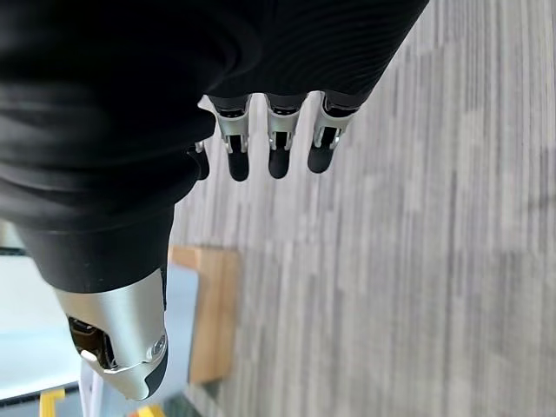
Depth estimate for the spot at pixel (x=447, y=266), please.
About 438 millimetres.
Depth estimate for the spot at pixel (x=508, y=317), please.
About 381 millimetres.
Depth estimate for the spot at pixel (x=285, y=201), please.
About 712 millimetres.
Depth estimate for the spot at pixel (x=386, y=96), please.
About 516 millimetres.
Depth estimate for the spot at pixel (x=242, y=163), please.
About 185 millimetres.
